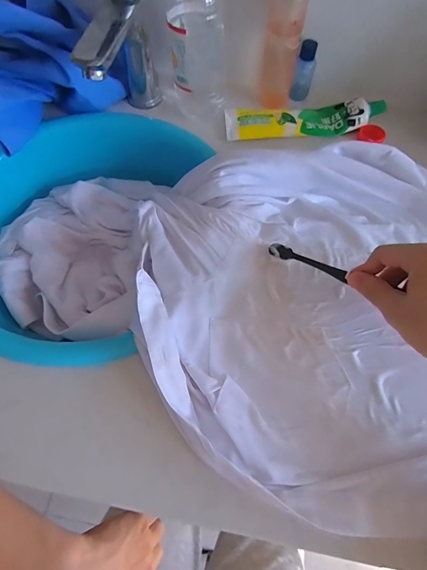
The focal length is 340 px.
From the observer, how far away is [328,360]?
317 millimetres

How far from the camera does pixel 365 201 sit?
0.40m

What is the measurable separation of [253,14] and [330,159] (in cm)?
20.4

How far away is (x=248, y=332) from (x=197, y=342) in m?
0.05

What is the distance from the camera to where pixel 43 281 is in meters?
0.40

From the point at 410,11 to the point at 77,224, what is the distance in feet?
1.63

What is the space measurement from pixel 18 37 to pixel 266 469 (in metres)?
0.49

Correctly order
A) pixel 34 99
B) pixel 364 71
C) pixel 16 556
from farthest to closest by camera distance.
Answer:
pixel 364 71, pixel 34 99, pixel 16 556

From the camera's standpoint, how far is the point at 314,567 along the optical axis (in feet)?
2.88

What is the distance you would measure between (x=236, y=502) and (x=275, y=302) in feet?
0.58

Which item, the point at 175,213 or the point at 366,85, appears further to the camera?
the point at 366,85

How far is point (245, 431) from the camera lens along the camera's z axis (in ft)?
0.92

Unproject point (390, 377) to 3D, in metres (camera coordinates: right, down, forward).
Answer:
(0.161, 0.084, 0.313)

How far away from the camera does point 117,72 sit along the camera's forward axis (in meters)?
0.47

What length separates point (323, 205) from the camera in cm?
39.5

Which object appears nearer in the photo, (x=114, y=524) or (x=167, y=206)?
(x=114, y=524)

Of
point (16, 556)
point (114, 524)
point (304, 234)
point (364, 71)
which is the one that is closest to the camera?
point (16, 556)

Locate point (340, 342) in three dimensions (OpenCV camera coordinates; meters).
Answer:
(0.120, 0.054, 0.327)

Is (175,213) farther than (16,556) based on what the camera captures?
Yes

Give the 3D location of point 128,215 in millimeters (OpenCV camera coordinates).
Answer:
(-106, -86, 428)

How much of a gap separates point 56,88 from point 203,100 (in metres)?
0.19

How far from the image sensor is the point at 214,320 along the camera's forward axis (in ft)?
1.08

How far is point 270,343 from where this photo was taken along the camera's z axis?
326 mm
